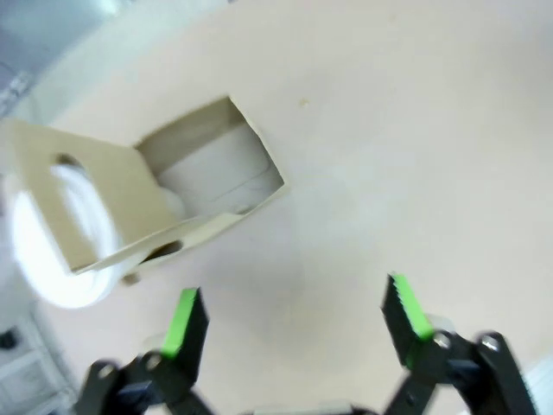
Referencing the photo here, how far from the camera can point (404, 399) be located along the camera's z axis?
0.064 m

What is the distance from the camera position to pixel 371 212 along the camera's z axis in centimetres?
31.7

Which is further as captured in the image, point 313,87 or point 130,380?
point 313,87

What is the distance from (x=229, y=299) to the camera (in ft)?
1.099

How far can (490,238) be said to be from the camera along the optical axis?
302 mm

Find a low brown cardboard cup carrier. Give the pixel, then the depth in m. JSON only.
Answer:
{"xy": [221, 169], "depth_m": 0.331}

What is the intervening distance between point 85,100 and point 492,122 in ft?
1.689

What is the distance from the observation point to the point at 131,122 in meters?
0.341

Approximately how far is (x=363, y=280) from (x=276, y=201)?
0.412ft

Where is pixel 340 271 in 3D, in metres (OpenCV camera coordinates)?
(0.068, 0.063, 0.322)

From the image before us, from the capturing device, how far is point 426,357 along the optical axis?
7.5cm

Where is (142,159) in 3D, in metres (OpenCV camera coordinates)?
(-0.113, -0.044, 0.245)

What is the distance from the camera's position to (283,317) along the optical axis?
12.97 inches

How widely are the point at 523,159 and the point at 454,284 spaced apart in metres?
0.177

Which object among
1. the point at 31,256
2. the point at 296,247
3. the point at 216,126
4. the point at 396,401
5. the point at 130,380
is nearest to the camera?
the point at 396,401

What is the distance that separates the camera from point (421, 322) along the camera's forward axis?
9.2cm

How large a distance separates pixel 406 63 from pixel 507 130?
148 millimetres

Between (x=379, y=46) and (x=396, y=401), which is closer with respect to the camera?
(x=396, y=401)
